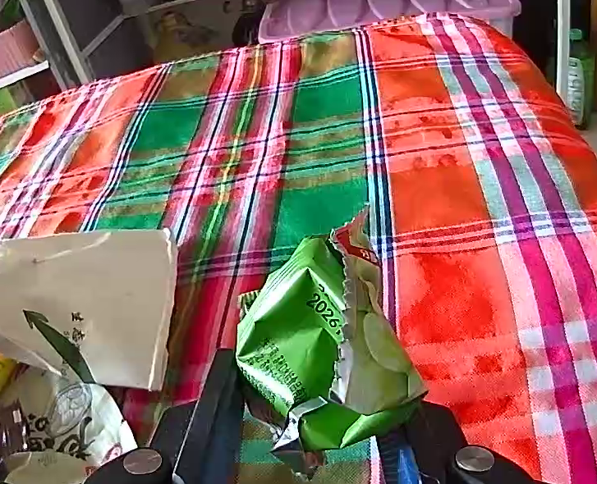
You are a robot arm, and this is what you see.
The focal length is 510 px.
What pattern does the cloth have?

A multicoloured plaid

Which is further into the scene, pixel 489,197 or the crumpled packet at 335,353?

Pixel 489,197, it's more distant.

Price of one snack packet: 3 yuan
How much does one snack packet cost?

3 yuan

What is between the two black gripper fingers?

A crumpled green packet

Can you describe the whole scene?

A gripper with two black fingers is at a crumpled green wrapper, above a brightly coloured checked cloth. A white piece with a dark green leaf-like mark and some other packaging are on the left. A pink plastic container and some shelving are visible in the background.

